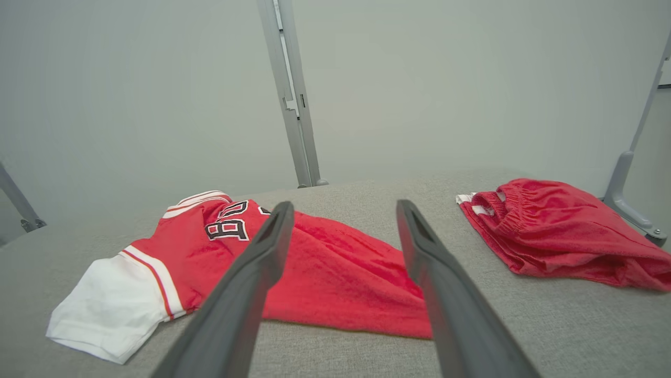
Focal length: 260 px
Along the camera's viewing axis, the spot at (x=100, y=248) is 37.6 cm out.
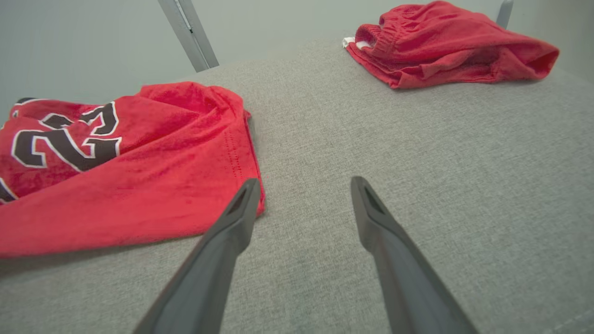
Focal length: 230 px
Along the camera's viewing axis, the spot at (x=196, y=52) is 60.1 cm out.
